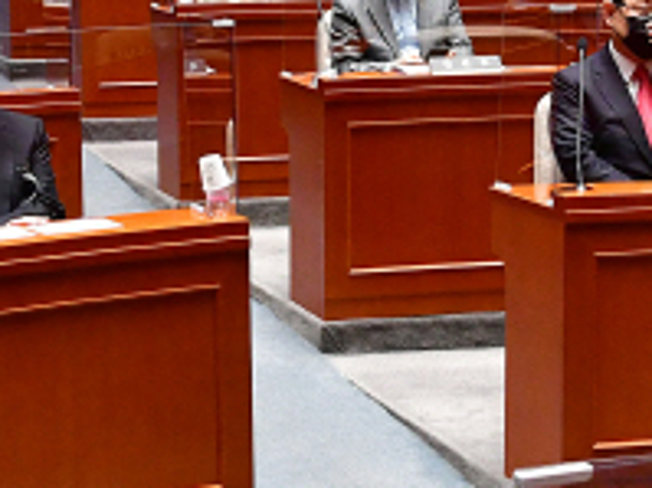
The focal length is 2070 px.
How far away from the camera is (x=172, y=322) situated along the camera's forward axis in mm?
4632

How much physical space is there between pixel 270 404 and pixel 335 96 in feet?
3.30

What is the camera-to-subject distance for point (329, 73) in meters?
6.63

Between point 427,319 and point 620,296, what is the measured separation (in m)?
1.74

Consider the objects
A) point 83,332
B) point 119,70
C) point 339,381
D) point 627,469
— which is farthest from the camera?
point 119,70

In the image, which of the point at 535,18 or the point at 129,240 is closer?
the point at 129,240

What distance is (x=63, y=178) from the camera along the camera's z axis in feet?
20.1

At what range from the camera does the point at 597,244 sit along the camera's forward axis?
4965 mm

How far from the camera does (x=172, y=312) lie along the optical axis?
463 cm

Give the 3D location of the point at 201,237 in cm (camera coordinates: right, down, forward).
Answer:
(-28, -1, 463)

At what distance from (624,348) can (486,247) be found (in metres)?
1.75

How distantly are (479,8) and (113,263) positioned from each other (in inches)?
121

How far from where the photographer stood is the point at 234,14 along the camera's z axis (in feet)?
26.6

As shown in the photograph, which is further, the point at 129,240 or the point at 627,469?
the point at 129,240

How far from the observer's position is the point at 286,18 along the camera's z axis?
815cm

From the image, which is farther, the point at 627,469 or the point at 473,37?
the point at 473,37

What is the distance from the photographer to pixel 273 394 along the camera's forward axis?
20.5 ft

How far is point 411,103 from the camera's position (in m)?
6.55

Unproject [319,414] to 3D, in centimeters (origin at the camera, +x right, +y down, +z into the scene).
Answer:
(-2, 50, 608)

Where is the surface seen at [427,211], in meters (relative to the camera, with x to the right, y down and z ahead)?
(0.32, -0.11, 6.66)

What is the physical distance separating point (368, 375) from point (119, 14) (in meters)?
3.98

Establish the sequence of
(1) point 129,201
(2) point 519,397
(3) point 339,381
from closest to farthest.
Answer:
1. (2) point 519,397
2. (3) point 339,381
3. (1) point 129,201

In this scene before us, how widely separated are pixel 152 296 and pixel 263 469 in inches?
46.0
